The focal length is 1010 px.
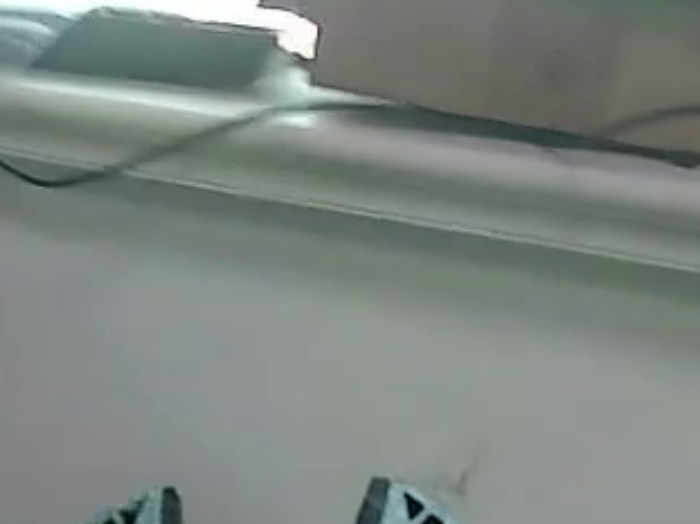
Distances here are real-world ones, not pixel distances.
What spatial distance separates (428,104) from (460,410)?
0.120 metres

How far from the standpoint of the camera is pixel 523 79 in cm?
36.0

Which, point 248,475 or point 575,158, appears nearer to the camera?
point 575,158

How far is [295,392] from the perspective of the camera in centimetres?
42.0

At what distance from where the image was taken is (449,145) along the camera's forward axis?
359 mm

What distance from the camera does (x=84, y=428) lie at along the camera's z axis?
45.5 cm

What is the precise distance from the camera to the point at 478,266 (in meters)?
0.385

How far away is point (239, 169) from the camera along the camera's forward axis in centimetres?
37.7

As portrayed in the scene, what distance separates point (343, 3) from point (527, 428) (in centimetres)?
17.2

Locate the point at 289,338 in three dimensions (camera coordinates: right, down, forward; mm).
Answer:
(-25, 31, 415)

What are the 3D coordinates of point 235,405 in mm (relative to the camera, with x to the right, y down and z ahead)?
(-49, 62, 430)

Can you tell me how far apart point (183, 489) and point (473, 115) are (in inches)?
8.23

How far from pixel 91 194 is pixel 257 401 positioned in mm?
113

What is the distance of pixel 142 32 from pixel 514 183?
0.567 feet

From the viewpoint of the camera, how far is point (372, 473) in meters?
0.419

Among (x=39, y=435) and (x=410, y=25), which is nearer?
(x=410, y=25)

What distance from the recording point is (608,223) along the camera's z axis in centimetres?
34.4

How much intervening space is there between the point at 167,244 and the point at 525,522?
0.606 feet

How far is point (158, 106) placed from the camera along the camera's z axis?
0.382 metres

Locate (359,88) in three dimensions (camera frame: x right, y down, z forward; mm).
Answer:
(3, -61, 368)
